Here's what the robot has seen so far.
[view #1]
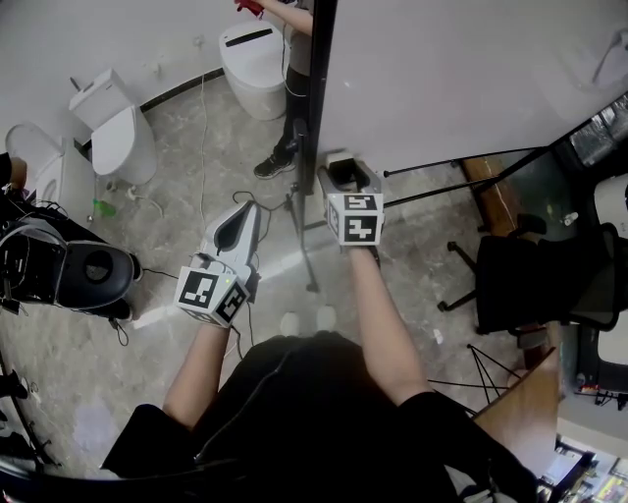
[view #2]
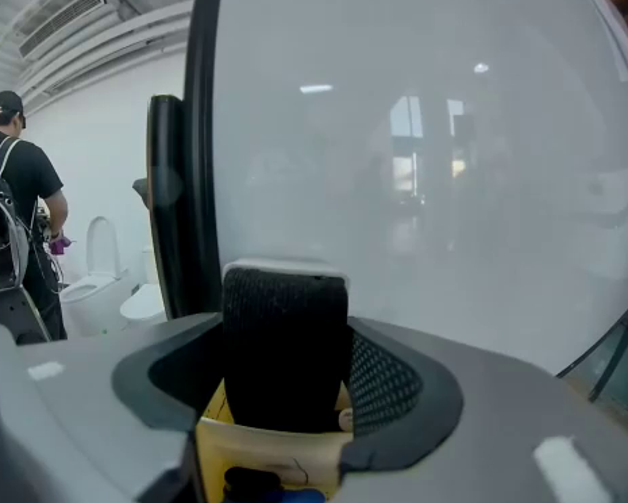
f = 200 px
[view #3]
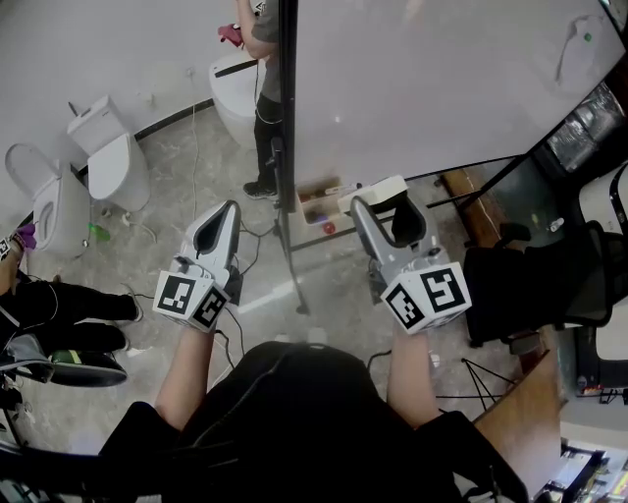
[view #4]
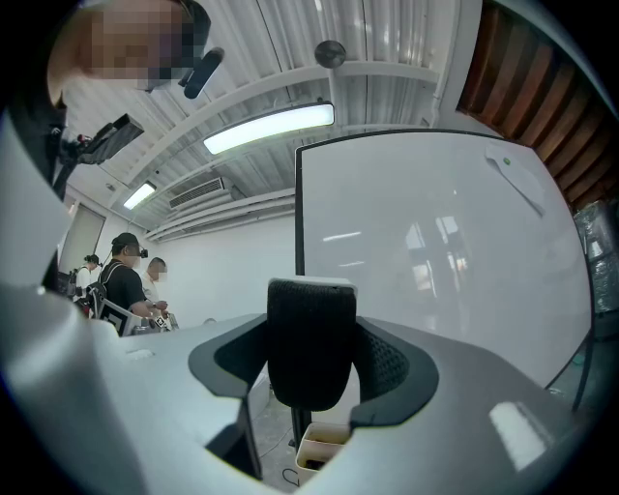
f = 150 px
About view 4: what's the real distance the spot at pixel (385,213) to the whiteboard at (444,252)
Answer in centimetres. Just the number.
14.8
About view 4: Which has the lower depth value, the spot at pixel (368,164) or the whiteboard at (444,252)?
whiteboard at (444,252)
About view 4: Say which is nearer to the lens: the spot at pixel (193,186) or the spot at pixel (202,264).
spot at pixel (193,186)
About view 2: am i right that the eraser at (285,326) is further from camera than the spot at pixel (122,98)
No
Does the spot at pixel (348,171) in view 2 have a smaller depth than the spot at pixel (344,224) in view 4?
Yes
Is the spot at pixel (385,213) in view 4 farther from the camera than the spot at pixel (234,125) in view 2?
Yes
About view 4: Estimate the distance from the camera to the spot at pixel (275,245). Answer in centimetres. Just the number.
214.9
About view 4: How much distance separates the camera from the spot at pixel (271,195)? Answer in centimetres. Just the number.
184.8
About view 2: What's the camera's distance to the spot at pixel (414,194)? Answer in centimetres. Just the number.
10.6
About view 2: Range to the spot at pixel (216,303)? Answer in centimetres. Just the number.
12.8
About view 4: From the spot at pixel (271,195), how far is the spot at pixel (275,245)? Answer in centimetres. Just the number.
72.2
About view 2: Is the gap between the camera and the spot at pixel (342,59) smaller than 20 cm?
Yes
